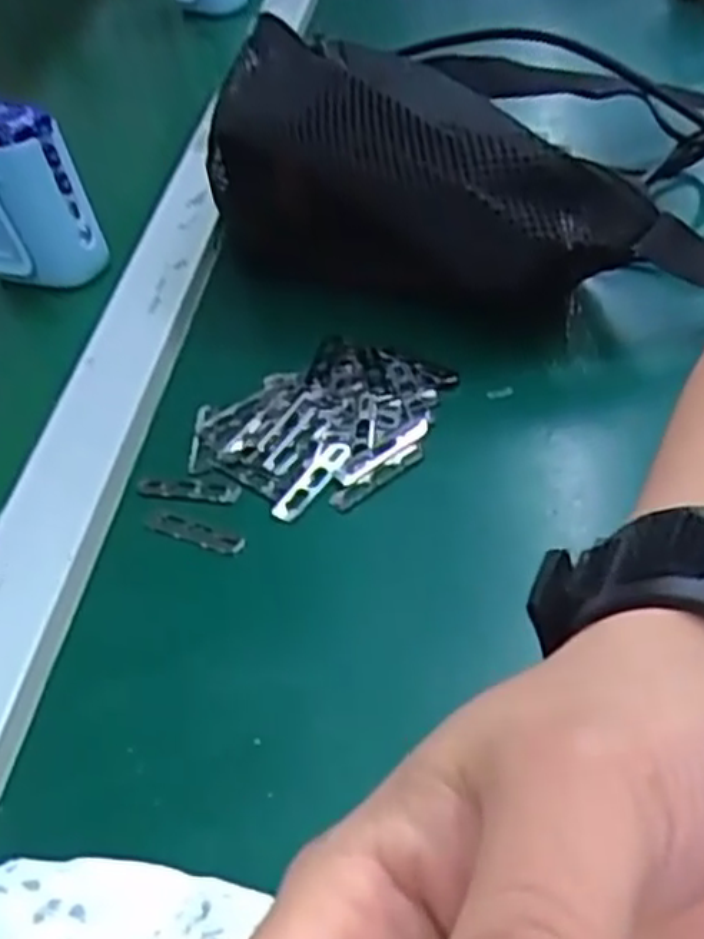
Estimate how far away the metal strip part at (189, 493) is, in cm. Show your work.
Endpoints: (137, 484), (240, 495)
True size ≈ 4.0 cm
Apparent size = √((240 - 137)² + (495 - 484)²) = 104 px
Focal length ≈ 960 px
Depth = focal length · true size / apparent size = 960 · 4.0 / 104 = 36.9 cm
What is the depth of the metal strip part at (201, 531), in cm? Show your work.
Endpoints: (148, 517), (241, 551)
True size ≈ 3.7 cm
Apparent size = √((241 - 148)² + (551 - 517)²) = 99 px
Depth = focal length · true size / apparent size = 960 · 3.7 / 99 = 35.9 cm
